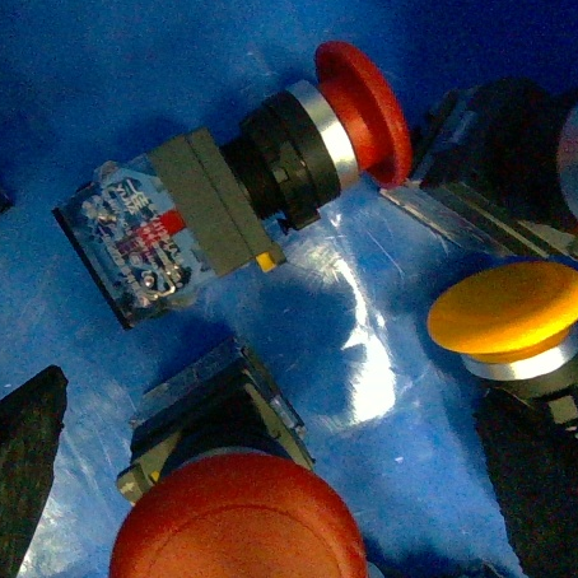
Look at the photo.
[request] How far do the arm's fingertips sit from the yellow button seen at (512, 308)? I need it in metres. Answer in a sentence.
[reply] The gap from the gripper tips to the yellow button seen at (512, 308) is around 0.064m.
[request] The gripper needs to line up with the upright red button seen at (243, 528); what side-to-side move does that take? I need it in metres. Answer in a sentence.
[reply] Measured left/right from the fingertips, the upright red button seen at (243, 528) sits 0.006m left.
